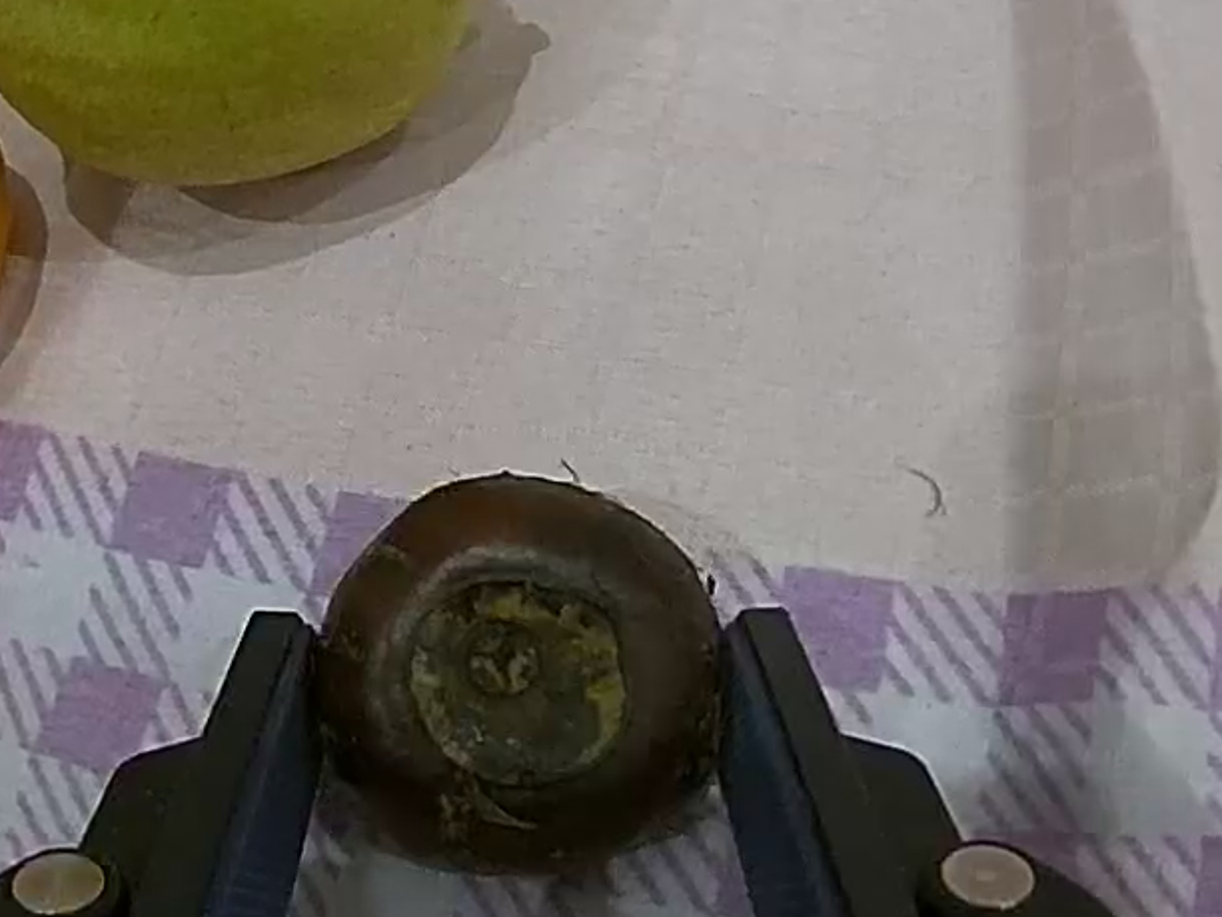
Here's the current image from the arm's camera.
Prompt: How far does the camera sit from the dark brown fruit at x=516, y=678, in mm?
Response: Around 105 mm.

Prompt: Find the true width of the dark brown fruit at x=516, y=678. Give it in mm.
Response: I'd put it at 37 mm.

